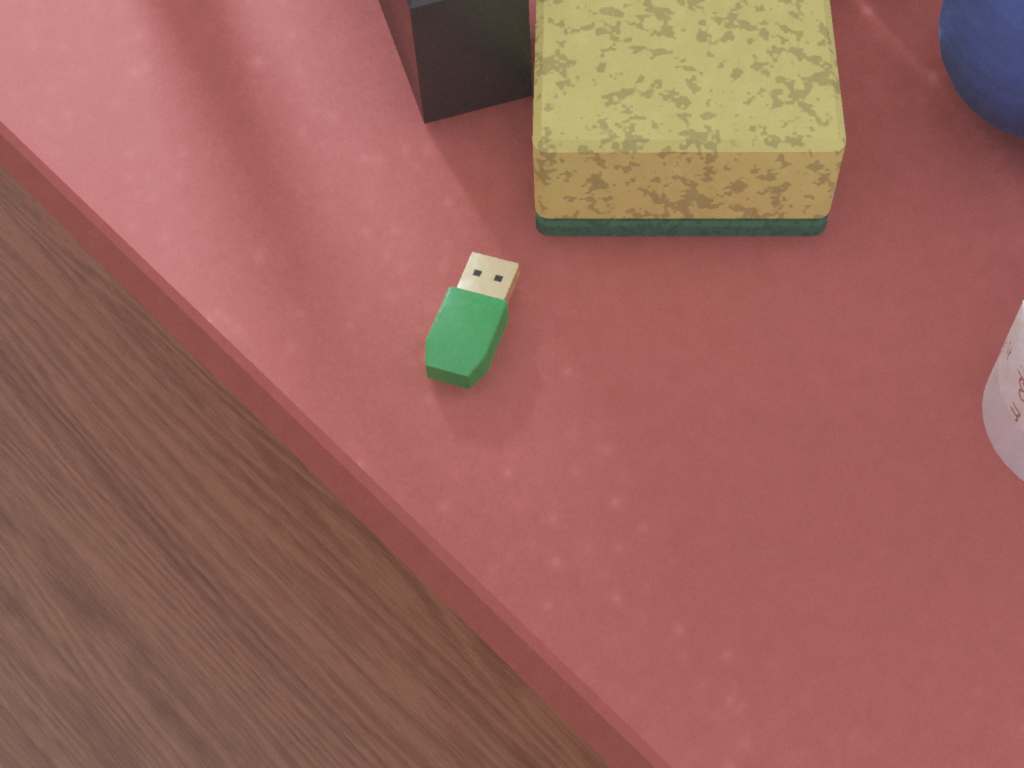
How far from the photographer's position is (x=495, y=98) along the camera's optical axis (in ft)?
1.246

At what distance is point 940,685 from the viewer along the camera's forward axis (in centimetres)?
29.8

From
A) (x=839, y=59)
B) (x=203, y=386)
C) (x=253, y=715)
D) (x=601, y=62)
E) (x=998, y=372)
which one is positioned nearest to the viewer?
(x=998, y=372)

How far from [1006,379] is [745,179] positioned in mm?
74

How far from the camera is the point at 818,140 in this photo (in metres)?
0.329

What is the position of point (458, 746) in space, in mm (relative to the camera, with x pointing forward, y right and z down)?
(939, -34, 232)

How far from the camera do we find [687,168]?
33.6 centimetres

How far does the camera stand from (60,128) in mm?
385

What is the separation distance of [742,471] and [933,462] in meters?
0.042

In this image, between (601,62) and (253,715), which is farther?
(253,715)

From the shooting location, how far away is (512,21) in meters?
0.359

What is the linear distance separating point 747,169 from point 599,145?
0.035 meters

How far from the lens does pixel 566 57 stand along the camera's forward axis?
34.5 cm

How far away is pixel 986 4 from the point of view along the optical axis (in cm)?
33.7

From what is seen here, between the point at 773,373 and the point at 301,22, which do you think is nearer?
the point at 773,373

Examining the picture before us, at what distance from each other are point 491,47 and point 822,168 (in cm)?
8.8

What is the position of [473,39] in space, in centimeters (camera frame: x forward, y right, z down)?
(36.0, -0.9, -8.4)

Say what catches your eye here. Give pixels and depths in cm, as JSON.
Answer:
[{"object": "plug", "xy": [471, 322], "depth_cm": 33.9}]
